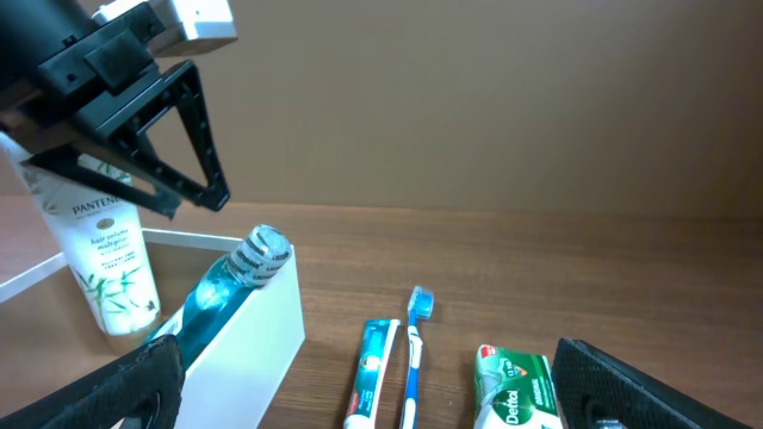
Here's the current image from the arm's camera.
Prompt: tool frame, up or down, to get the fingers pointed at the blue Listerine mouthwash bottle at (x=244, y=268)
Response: down

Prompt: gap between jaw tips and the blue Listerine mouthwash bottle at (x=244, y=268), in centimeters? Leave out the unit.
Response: 17.8

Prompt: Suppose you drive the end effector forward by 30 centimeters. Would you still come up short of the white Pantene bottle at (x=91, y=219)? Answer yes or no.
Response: no

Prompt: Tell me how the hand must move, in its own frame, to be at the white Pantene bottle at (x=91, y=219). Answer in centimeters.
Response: left by 22.1, down by 5.5, forward by 19.1

